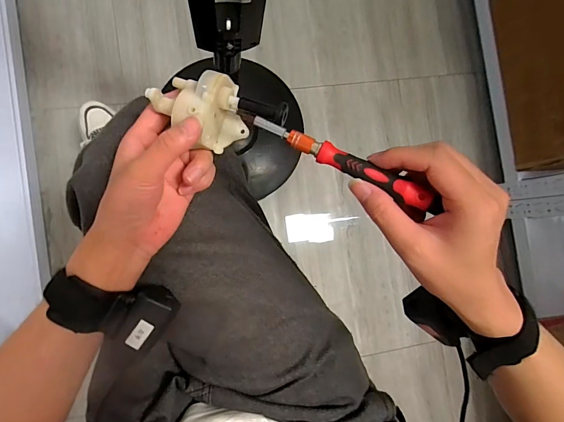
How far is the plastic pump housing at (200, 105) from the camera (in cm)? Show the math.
Endpoints: (152, 108), (239, 87)
Actual size ≈ 7.1 cm
Size in the image = √((239 − 152)² + (108 − 87)²) = 89 px
Focal length ≈ 350 px
Distance = focal length × actual size ÷ size in the image = 350 × 7.1 ÷ 89 = 27.9 cm
